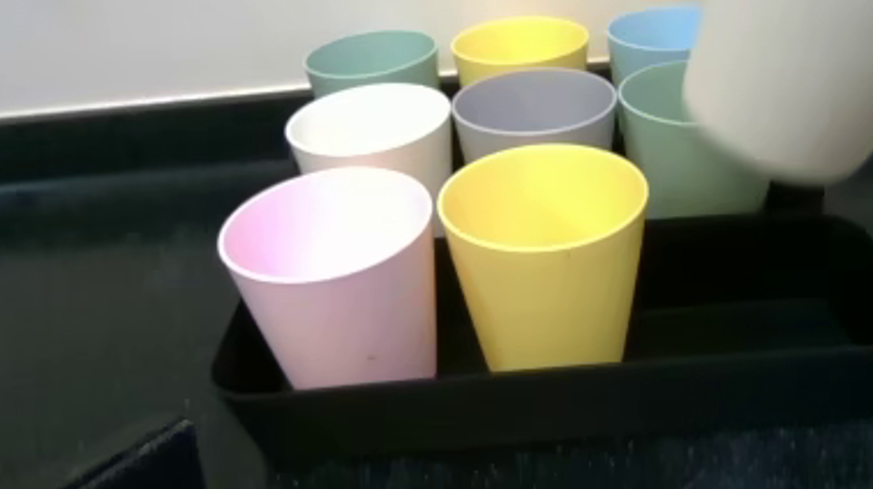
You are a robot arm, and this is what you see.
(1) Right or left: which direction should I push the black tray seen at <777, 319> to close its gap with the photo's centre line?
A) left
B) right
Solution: A
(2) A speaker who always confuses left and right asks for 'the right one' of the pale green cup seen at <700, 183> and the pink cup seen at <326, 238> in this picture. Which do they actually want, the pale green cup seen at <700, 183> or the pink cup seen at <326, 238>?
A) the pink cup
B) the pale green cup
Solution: A
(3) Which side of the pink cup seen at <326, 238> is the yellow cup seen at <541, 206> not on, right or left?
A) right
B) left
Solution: B
